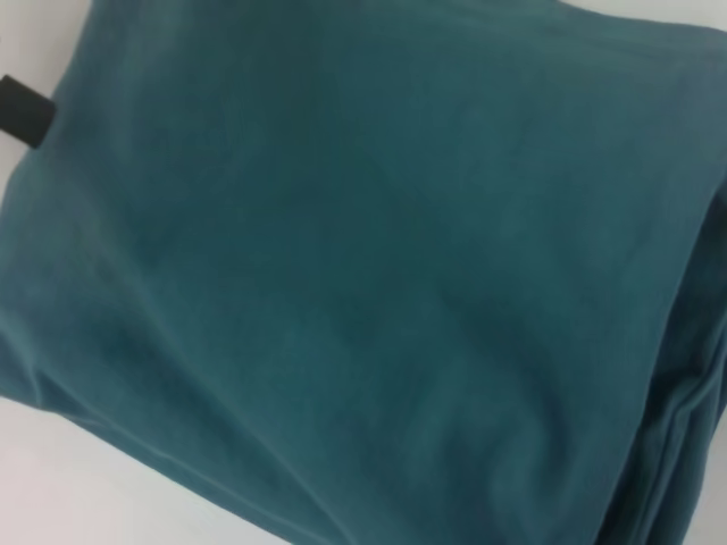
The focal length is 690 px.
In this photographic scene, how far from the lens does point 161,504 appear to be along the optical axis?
0.263 meters

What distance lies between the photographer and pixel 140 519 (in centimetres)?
26.4

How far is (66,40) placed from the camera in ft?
1.002

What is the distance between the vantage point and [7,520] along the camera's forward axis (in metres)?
0.276

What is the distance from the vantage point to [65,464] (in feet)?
0.897

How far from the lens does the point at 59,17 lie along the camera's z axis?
307 millimetres

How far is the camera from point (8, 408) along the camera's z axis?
28.0 cm

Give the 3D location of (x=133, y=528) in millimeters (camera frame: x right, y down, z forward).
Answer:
(-90, 97, 264)

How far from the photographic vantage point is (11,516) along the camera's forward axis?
0.275 m

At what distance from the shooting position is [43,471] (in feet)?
0.902
